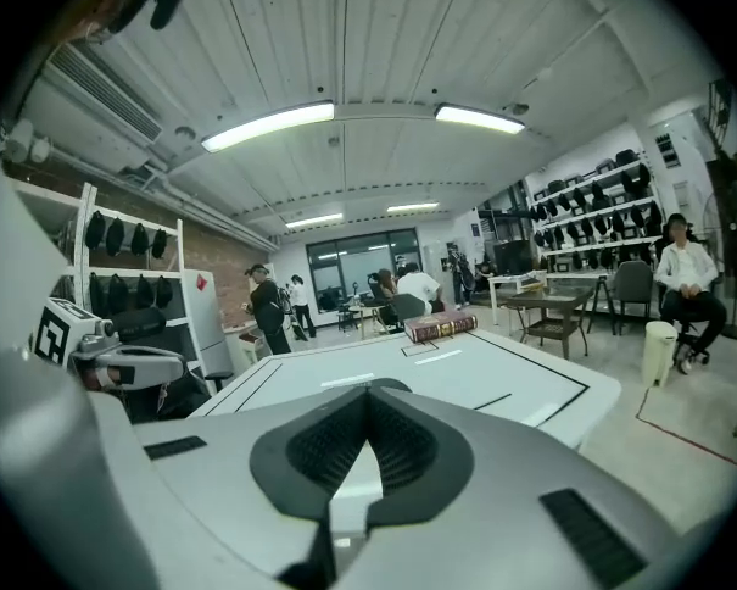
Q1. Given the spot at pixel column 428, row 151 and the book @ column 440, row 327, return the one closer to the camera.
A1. The book @ column 440, row 327.

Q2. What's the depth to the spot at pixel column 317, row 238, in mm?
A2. Approximately 4289mm.

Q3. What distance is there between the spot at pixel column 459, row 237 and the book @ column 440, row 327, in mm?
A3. Approximately 4835mm.

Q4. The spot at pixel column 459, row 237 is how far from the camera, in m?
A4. Approximately 4.51m.

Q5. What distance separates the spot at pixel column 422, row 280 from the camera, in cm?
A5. Approximately 233cm.

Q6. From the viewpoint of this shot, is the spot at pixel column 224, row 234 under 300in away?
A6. Yes.

